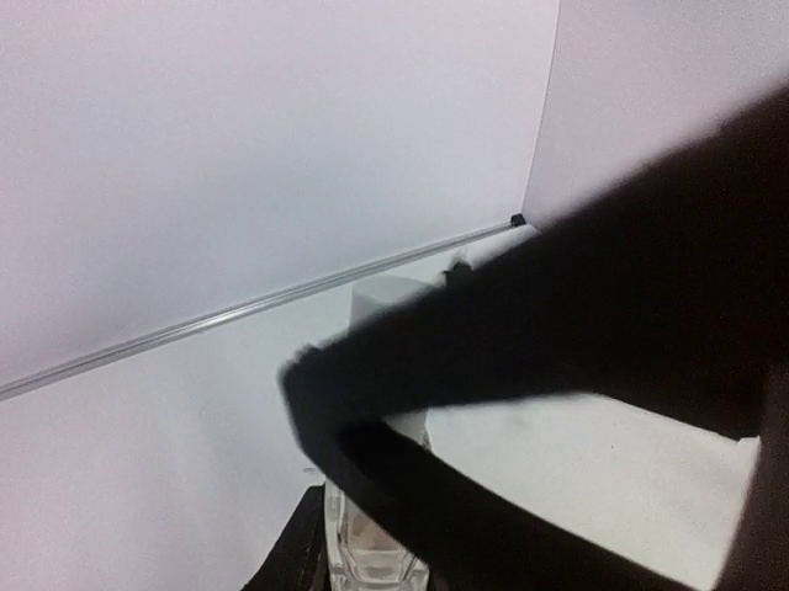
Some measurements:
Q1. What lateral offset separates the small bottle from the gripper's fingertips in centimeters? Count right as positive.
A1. -0.6

